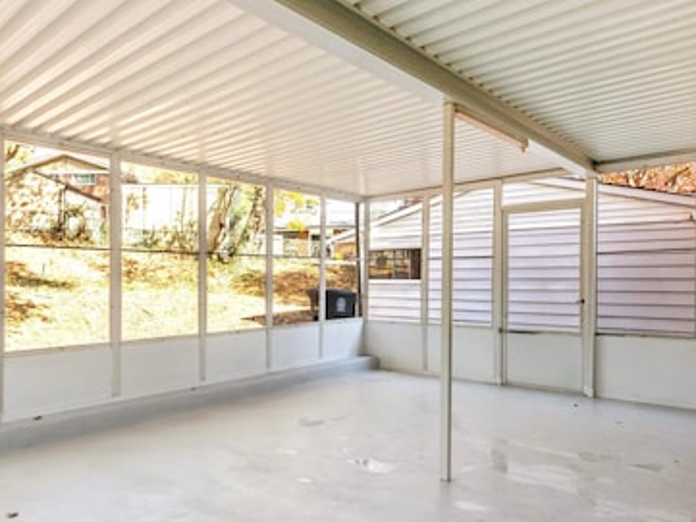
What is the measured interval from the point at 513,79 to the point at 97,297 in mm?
4205

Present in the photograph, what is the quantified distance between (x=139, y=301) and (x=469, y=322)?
14.7 feet

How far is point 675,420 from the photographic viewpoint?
226 inches

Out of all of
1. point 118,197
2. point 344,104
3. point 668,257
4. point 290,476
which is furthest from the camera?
point 668,257

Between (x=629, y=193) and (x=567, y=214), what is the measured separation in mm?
667

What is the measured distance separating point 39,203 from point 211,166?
7.02ft

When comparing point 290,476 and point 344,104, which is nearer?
point 290,476

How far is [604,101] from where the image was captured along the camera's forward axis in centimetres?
461

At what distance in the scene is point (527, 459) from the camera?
4.36m

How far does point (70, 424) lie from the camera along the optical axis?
4.49m

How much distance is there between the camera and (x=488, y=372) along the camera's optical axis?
7517mm

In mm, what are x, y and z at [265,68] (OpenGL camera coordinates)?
(-583, 1293, -3608)

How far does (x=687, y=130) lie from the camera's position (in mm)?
5568

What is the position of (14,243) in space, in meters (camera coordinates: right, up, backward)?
(-3.07, 0.16, -4.53)

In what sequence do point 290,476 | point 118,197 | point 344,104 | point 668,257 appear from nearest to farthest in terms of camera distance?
point 290,476 < point 344,104 < point 118,197 < point 668,257

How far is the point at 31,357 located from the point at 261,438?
224 centimetres

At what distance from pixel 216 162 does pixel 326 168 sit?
138 cm

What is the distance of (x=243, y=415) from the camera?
544cm

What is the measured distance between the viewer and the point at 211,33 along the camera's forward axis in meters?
3.07

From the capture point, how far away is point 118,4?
2676mm

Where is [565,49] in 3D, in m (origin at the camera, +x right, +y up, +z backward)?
(1.29, 1.29, -3.57)

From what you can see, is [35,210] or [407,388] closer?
[35,210]
